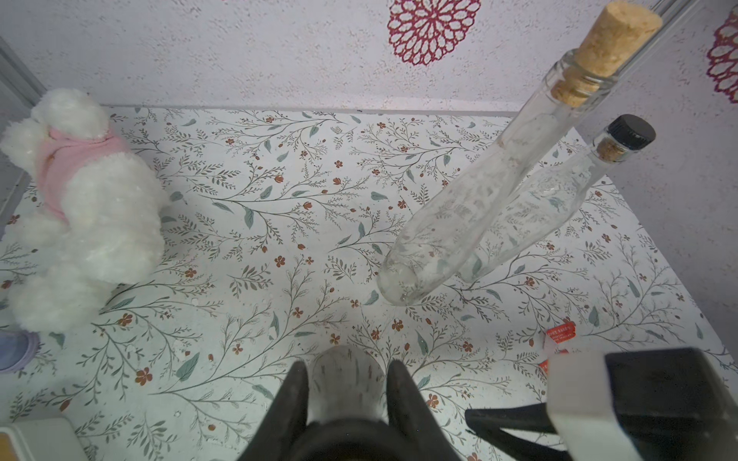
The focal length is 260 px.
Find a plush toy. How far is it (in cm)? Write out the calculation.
Position in the image: (103, 196)
Opposite edges: (79, 91), (92, 319)
Apparent size = √((92 − 79)² + (319 − 91)²) = 228 px
True size ≈ 24.6 cm
Distance from the camera = focal length × true size ÷ apparent size = 260 × 24.6 ÷ 228 = 28.1 cm
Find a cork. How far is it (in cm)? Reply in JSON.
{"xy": [626, 24], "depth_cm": 10.6}
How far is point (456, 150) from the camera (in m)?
0.547
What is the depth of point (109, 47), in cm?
44.3
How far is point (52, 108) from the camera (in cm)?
27.6
